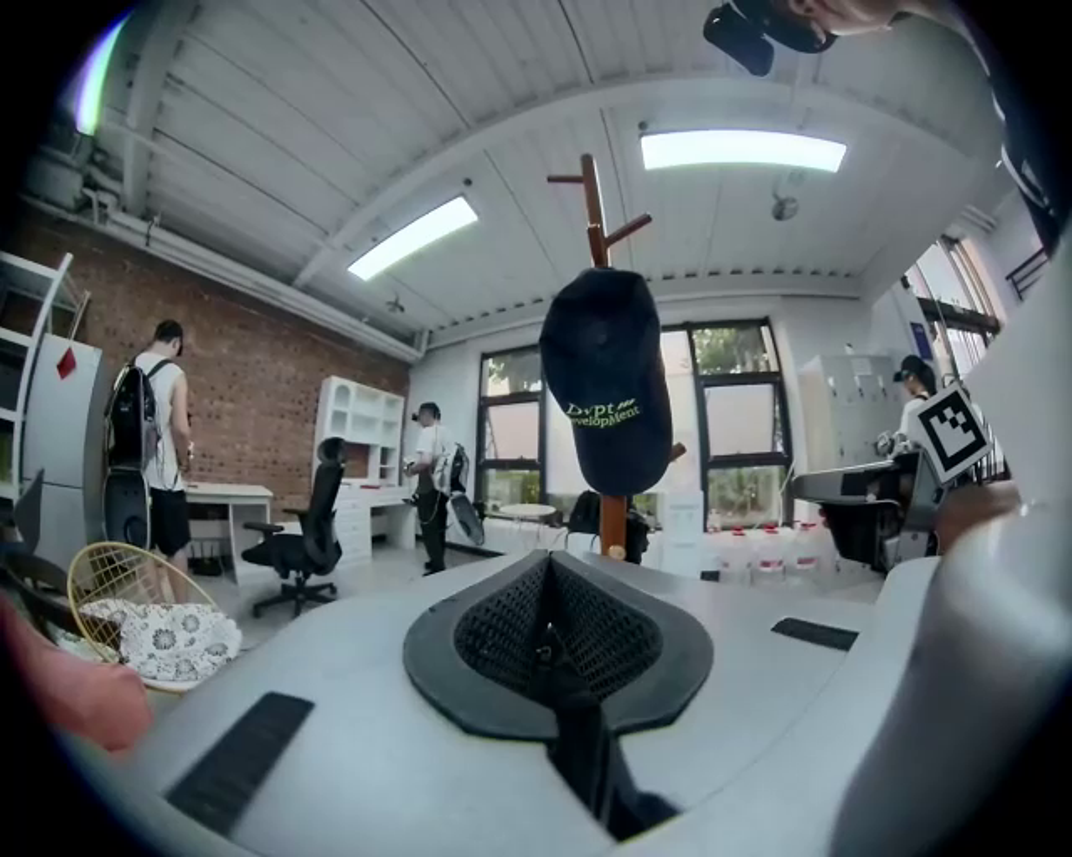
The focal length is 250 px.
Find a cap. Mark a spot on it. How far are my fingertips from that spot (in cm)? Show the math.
Where the fingertips would meet: pixel (559, 544), depth ≈ 11.0 cm
Cap: pixel (608, 377), depth ≈ 26.2 cm
Forward = object depth − fingertip depth = 26.2 − 11.0 = 15.2 cm
Right of the fingertips ≈ 6.3 cm
Down from the fingertips ≈ -10.8 cm
Straight-line distance = √(forward² + right² + down²) = √(15.2² + 6.3² + (-10.8)²) = 19.7 cm
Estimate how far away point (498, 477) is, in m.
3.11
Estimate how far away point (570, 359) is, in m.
0.28
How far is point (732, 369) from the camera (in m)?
2.26
